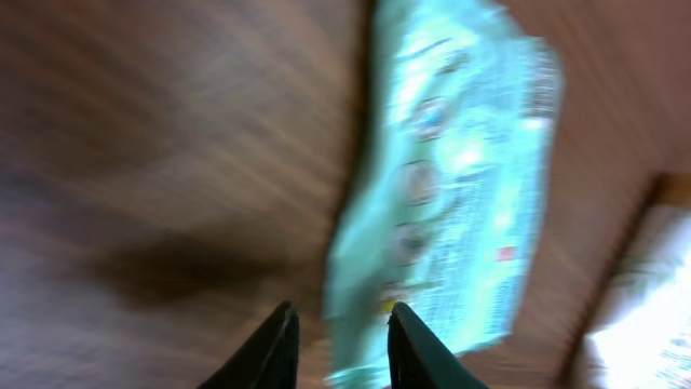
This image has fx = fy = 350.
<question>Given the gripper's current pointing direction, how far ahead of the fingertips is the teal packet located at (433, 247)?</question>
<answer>3.2 cm</answer>
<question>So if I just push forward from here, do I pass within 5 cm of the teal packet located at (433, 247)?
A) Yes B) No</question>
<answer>A) Yes</answer>
